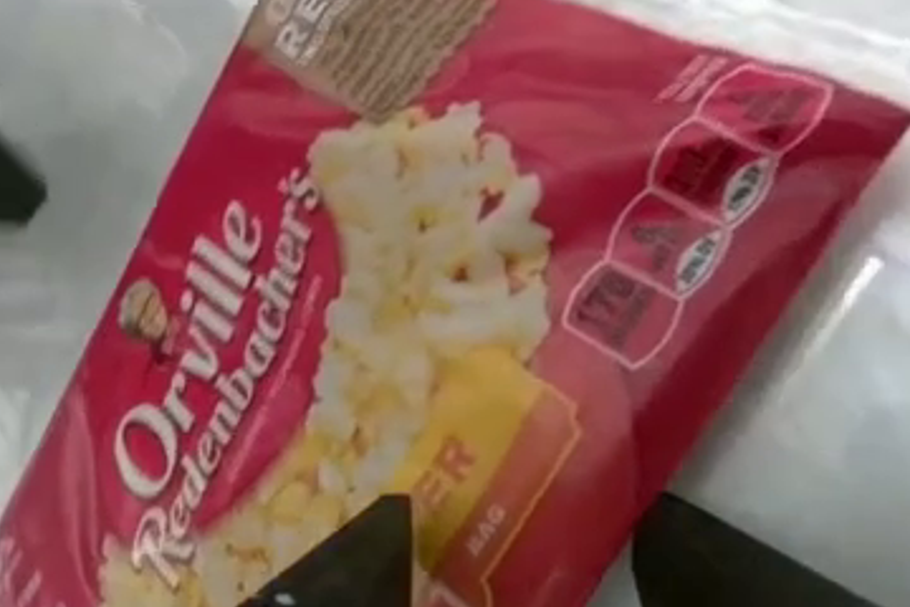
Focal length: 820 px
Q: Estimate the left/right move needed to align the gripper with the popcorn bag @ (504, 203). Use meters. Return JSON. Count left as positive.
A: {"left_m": 0.002}
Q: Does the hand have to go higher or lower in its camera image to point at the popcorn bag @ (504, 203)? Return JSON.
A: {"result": "up"}
